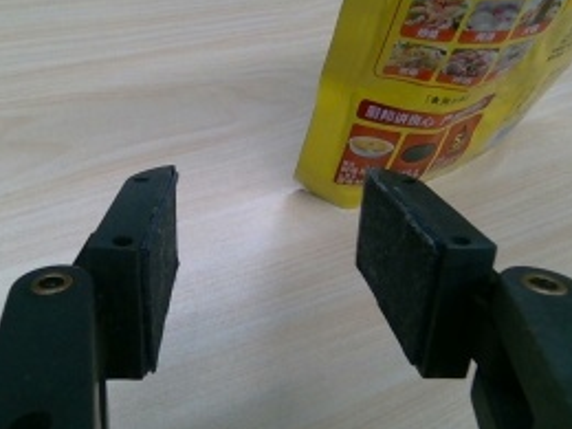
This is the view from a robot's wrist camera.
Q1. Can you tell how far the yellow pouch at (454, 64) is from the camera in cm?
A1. Approximately 14.2 centimetres.

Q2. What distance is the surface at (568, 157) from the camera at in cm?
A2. The camera is 23.3 centimetres from the surface at (568, 157).

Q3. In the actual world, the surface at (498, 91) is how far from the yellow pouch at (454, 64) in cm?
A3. Straight line: 3.1 centimetres.

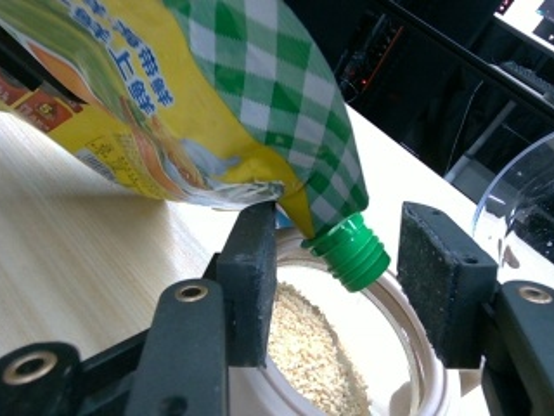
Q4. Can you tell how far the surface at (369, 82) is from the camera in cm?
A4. Approximately 201.7 centimetres.

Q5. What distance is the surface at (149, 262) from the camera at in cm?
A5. The camera is 21.6 centimetres from the surface at (149, 262).

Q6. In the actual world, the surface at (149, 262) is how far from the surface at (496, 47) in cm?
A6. Straight line: 186.8 centimetres.

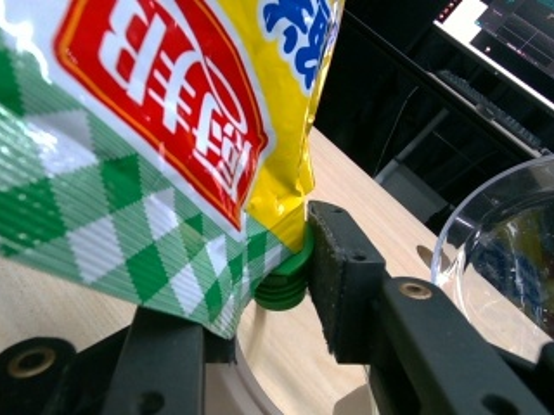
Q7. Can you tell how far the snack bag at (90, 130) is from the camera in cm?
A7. Approximately 4.5 centimetres.

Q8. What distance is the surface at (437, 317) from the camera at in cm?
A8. The camera is 7.2 centimetres from the surface at (437, 317).

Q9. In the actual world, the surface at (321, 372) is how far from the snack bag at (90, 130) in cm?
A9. Straight line: 22.8 centimetres.

